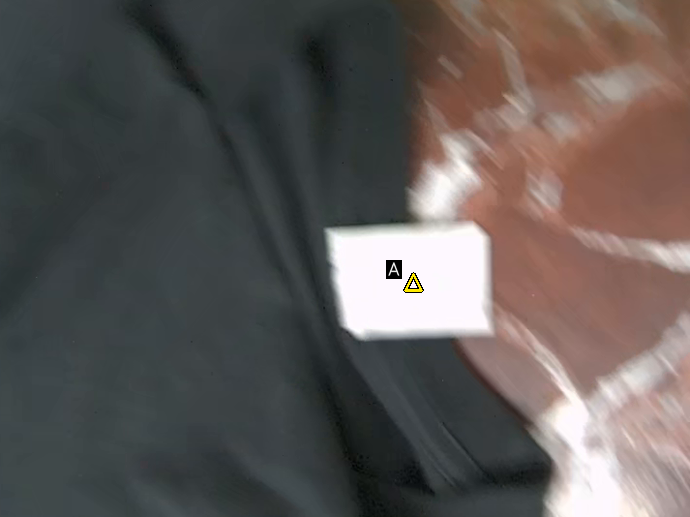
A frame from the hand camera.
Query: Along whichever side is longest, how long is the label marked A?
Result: 5.2 centimeters.
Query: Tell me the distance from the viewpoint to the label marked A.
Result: 21.4 centimeters.
